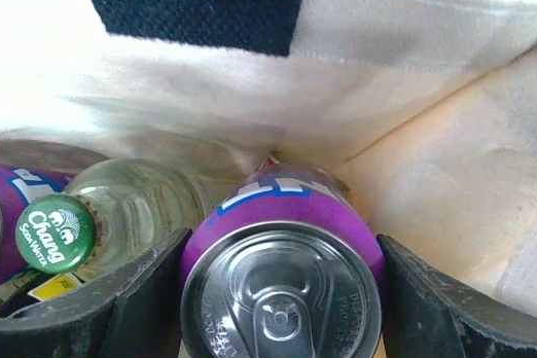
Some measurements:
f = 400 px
<question>What is the fingertip distance to the purple can at (281, 313)? Roughly is fine.</question>
<answer>2 inches</answer>
